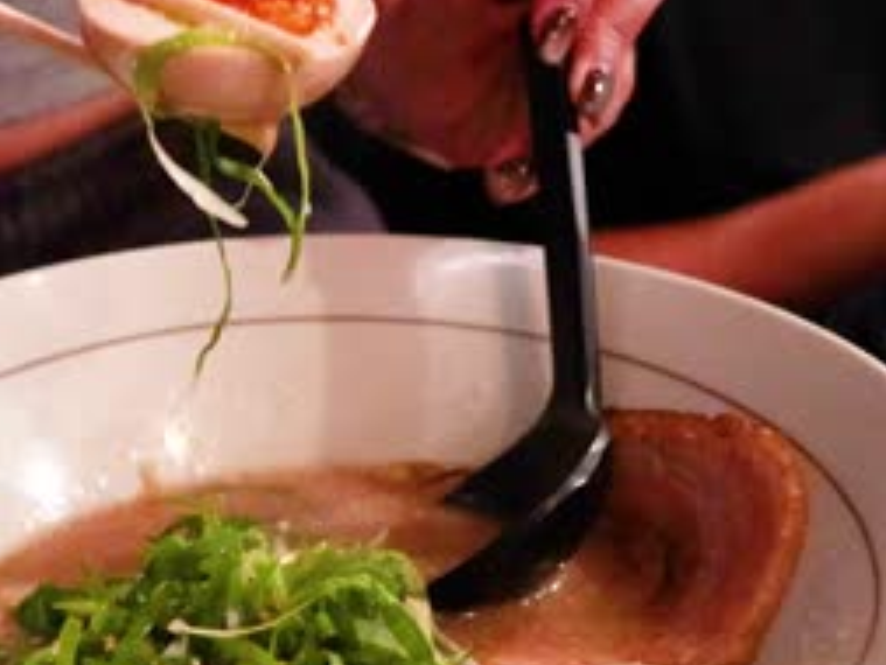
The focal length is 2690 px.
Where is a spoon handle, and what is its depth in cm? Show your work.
Pixel: (565, 239)
Endpoints: (530, 40), (586, 411)
Size in the image = √((586 − 530)² + (411 − 40)²) = 375 px
Physical size ≈ 6.4 cm
Distance = focal length × physical size ÷ size in the image = 2690 × 6.4 ÷ 375 = 45.9 cm
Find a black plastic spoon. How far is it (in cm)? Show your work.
Pixel: (569, 421)
Endpoints: (513, 596), (562, 71)
Size in the image = √((562 − 513)² + (596 − 71)²) = 527 px
Physical size ≈ 8.9 cm
Distance = focal length × physical size ÷ size in the image = 2690 × 8.9 ÷ 527 = 45.4 cm
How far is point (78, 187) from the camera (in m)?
0.583
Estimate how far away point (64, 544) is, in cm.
46.8
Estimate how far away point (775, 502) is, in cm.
42.0
